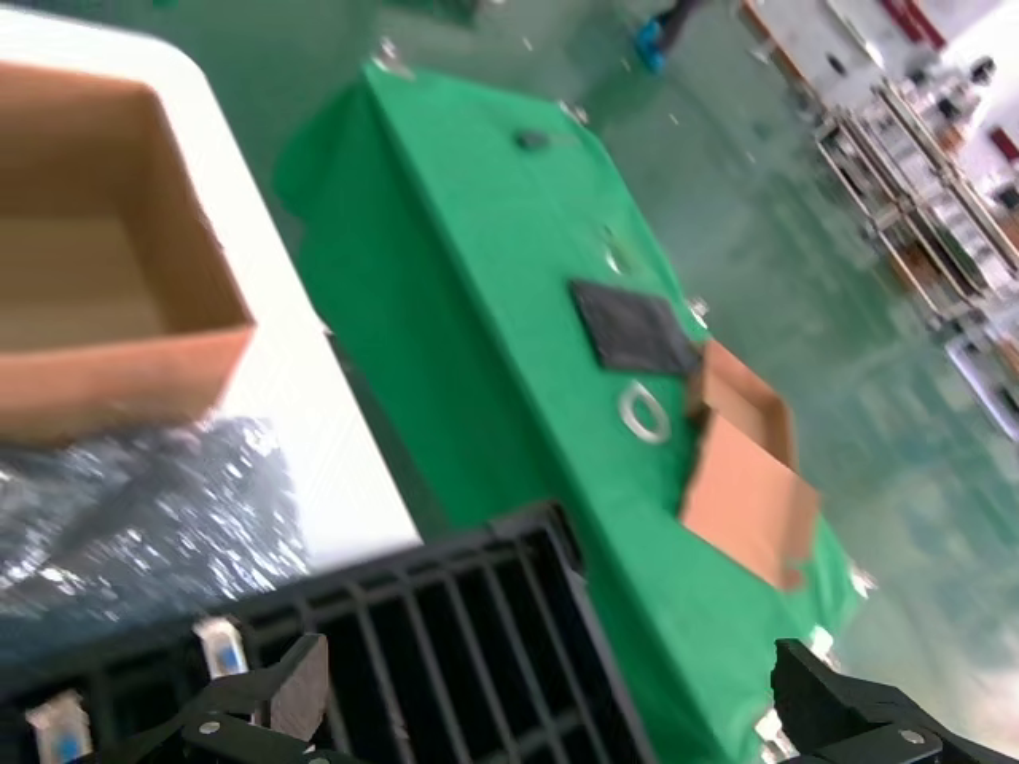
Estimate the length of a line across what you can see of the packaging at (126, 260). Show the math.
Physical size ≈ 27.1 cm
Opposite edges: (126, 81), (126, 424)
Apparent size = 424 − 81 = 343 px
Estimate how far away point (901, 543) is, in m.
3.479
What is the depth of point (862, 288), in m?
5.156
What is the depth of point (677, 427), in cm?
105.3
